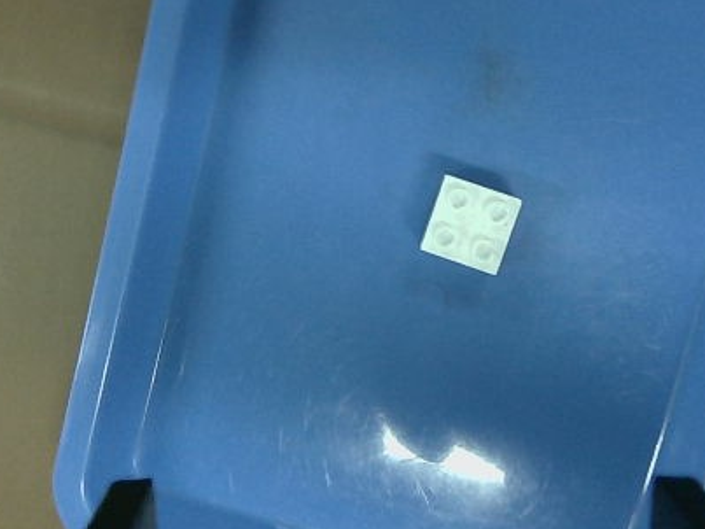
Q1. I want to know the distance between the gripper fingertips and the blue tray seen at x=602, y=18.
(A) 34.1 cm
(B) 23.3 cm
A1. (B)

